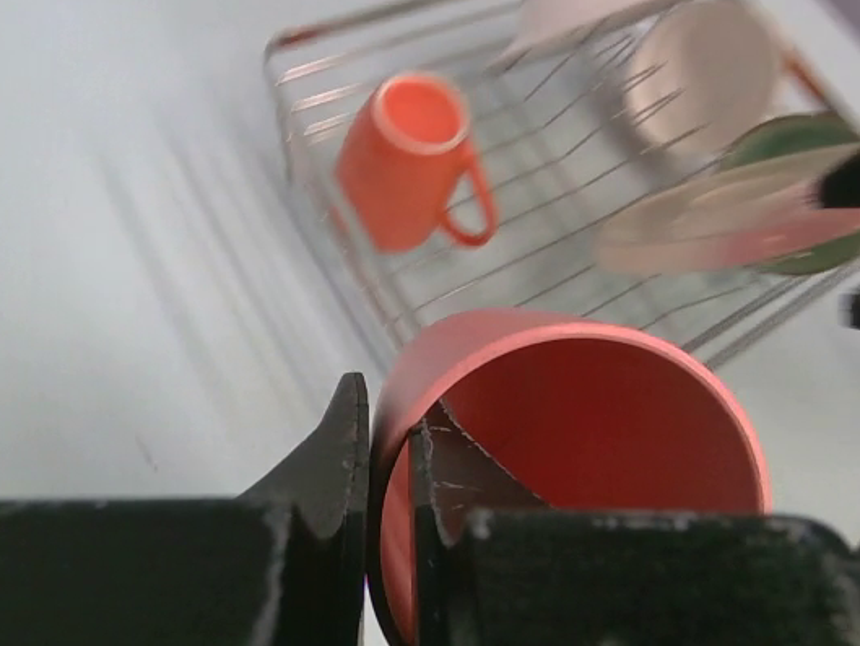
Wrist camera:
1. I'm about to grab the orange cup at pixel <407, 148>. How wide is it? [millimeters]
86
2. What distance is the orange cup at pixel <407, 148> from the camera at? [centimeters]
35.7
